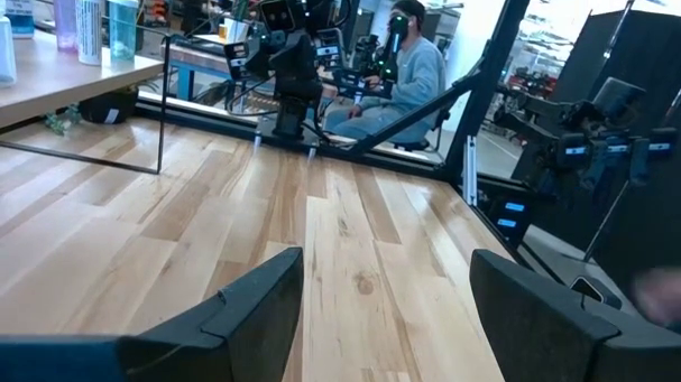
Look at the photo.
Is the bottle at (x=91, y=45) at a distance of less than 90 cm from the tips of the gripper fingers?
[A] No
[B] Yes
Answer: [B]
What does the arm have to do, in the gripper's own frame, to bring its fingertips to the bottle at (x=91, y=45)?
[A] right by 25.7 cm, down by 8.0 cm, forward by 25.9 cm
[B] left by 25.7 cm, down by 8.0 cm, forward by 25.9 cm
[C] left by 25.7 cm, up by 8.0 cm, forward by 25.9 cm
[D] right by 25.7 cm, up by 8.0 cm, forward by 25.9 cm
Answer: [C]
